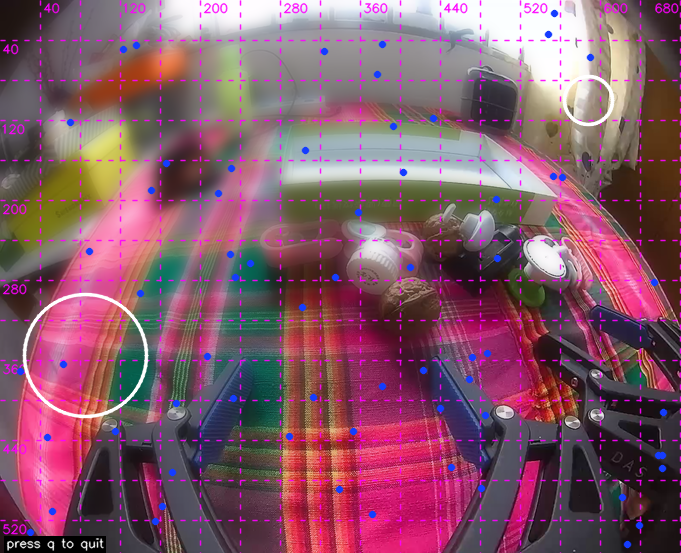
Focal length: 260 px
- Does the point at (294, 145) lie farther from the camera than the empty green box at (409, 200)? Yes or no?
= yes
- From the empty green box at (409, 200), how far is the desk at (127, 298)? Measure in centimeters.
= 21.4
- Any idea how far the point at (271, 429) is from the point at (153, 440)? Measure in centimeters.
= 5.6
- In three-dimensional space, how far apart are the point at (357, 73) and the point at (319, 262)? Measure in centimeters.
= 59.8
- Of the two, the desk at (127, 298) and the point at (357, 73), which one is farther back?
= point at (357, 73)
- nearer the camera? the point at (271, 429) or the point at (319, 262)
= point at (271, 429)
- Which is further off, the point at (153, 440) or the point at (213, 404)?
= point at (213, 404)
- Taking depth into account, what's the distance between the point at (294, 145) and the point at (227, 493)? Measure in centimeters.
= 30.6
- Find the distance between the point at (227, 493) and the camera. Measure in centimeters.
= 7.9
